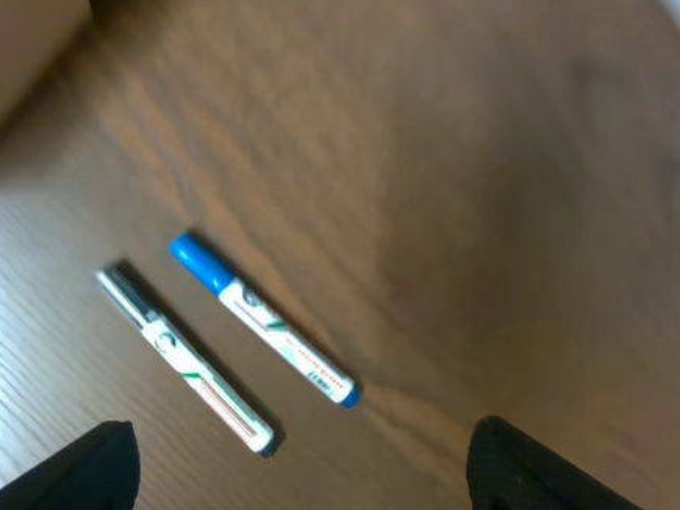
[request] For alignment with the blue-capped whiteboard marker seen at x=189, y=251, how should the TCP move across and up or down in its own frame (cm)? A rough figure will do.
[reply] left 6 centimeters and down 3 centimeters
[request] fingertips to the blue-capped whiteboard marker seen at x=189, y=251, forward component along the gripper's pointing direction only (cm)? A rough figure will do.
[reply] roughly 18 centimeters
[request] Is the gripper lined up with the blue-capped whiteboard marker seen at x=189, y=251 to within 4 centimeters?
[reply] no
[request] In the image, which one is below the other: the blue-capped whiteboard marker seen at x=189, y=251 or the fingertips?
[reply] the fingertips
